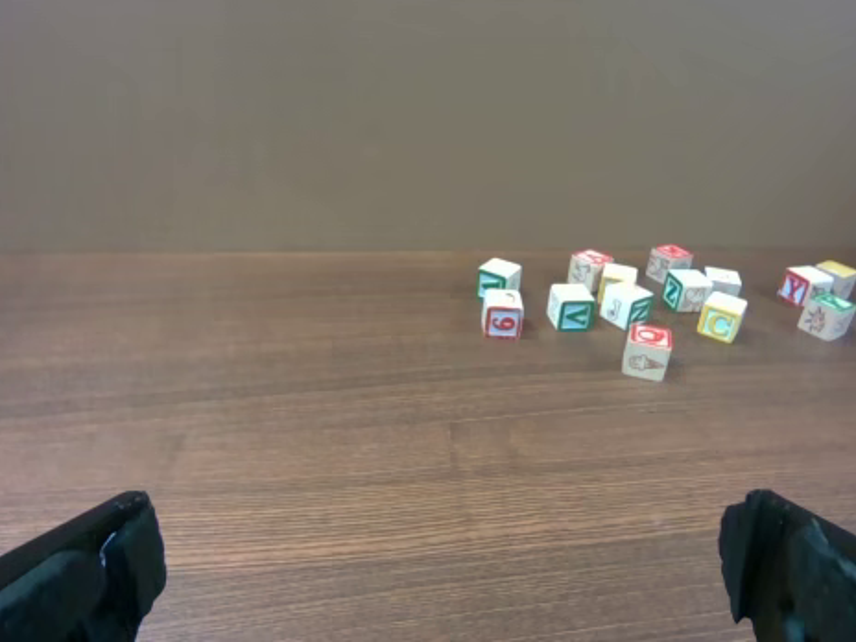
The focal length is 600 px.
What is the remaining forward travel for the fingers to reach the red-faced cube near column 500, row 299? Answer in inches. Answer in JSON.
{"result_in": 14.6}
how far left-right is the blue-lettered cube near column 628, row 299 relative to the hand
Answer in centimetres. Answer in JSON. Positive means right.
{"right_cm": 14.8}
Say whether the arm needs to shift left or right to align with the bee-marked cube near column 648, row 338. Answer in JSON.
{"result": "right"}
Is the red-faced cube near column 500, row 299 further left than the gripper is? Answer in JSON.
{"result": false}
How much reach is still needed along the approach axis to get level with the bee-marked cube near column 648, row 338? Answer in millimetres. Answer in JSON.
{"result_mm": 320}
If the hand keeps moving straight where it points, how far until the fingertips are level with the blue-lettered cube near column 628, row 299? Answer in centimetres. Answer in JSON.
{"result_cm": 39.0}
